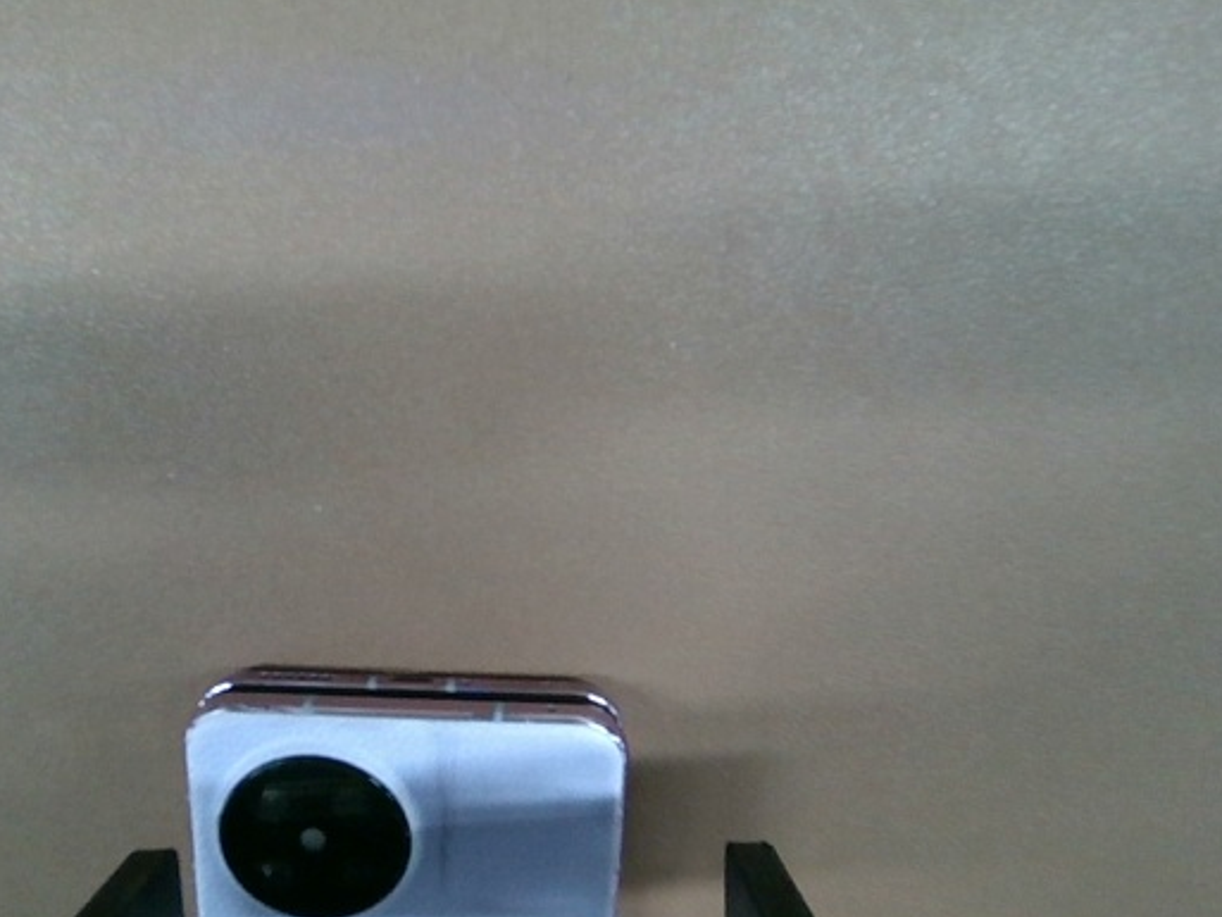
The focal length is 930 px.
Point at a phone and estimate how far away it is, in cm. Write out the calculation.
Position in the image: (406, 832)
Opposite edges: (196, 880), (615, 880)
Apparent span = 615 - 196 = 419 px
True span: about 7.1 cm
Distance from the camera = focal length * true span / apparent span = 930 * 7.1 / 419 = 15.8 cm
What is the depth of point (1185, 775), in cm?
17.0
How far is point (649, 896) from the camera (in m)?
0.179
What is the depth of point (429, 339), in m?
0.151
